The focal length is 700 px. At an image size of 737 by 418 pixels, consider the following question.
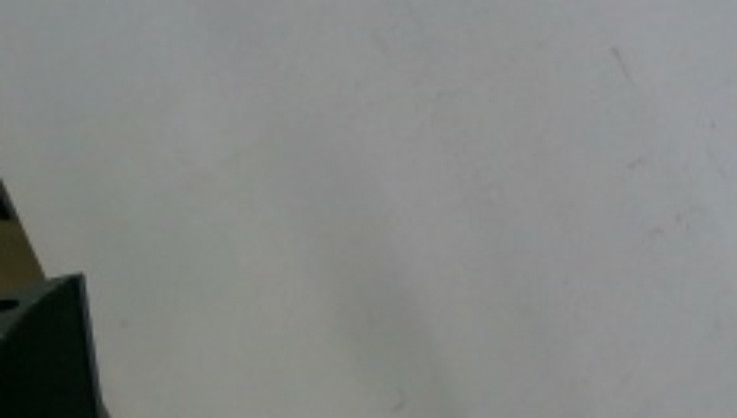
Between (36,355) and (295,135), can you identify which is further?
(295,135)

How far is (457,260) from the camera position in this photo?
26.6 cm

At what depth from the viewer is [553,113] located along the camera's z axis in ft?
0.905

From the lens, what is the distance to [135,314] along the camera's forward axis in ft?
0.858

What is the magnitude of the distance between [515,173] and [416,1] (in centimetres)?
7.9

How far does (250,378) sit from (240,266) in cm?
4.3

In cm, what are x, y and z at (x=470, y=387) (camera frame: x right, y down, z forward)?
(3.8, 6.8, 25.9)

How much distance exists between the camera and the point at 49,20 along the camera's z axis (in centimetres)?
28.0

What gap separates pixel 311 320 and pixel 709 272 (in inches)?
6.03

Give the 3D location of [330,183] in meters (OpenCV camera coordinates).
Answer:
(-0.015, -0.010, 0.270)

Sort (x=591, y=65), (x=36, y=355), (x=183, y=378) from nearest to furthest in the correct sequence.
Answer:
(x=36, y=355) → (x=183, y=378) → (x=591, y=65)

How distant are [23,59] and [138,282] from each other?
10.2 centimetres

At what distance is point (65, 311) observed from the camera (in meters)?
0.090

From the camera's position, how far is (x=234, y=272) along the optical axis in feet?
0.868

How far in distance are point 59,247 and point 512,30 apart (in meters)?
0.197

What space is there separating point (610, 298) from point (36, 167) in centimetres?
22.9

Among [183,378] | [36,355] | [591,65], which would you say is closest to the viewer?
[36,355]

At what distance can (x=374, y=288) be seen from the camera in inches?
10.40

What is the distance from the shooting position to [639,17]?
0.927 feet

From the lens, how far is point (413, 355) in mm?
260

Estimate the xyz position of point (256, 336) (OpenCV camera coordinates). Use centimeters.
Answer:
(-4.3, 4.9, 26.1)

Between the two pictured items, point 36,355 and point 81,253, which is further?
point 81,253
